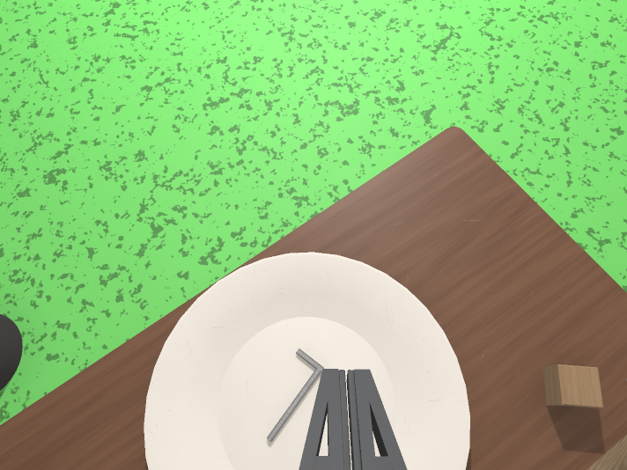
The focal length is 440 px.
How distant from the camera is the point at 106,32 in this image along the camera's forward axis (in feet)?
1.833

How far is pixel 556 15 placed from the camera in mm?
523

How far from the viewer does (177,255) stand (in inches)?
17.47

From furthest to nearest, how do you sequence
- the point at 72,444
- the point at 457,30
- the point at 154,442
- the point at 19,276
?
the point at 457,30
the point at 19,276
the point at 72,444
the point at 154,442

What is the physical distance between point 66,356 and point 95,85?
1.039 ft

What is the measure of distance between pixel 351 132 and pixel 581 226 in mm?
249

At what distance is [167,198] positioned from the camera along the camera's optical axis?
0.468m

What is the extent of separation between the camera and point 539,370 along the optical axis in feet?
1.254

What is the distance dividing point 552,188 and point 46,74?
0.598 metres

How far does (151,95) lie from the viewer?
51.8 cm

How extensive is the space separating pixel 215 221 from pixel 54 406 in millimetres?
223

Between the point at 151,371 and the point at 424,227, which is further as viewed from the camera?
the point at 424,227

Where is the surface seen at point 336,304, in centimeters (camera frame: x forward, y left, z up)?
(40.5, -2.1, -6.5)

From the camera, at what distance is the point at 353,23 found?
538 millimetres

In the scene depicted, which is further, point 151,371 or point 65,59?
point 65,59

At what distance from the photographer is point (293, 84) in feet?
1.676

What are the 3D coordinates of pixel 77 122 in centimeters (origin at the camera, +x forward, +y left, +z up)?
(51.1, 27.5, 13.1)
